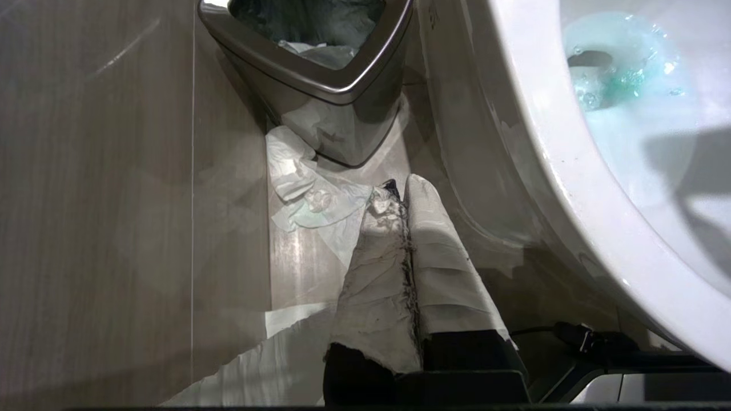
what is distance of the point at (24, 138) to the camera
Answer:
22.9 centimeters
what is distance of the point at (153, 228) to the camera
Answer:
35.5 centimeters
what is distance of the point at (53, 138) to the camera
Answer:
25.0 centimeters
what is distance of the point at (625, 225) to the camera
Answer:
27.0 centimeters
